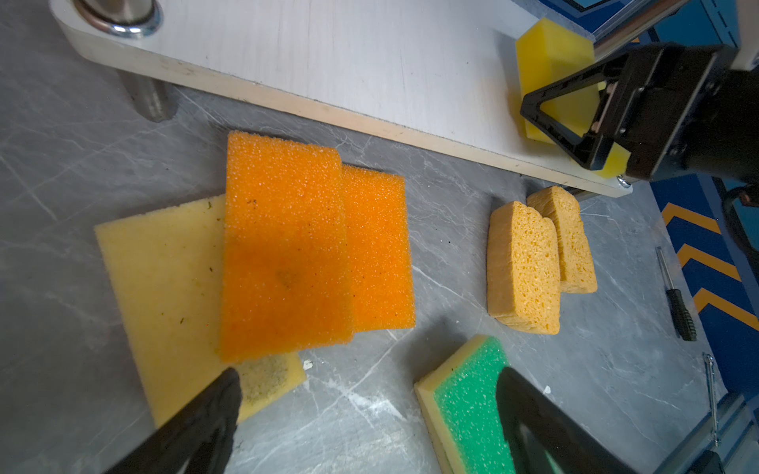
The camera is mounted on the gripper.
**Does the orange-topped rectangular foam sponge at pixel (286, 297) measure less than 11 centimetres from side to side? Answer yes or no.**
Yes

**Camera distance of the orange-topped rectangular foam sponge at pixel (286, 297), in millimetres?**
Roughly 142 millimetres

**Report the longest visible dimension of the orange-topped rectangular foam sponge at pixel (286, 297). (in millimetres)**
Roughly 113 millimetres

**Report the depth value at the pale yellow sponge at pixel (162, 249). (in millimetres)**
Roughly 140 millimetres

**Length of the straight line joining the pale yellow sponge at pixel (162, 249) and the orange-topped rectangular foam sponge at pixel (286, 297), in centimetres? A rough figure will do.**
Roughly 7 centimetres

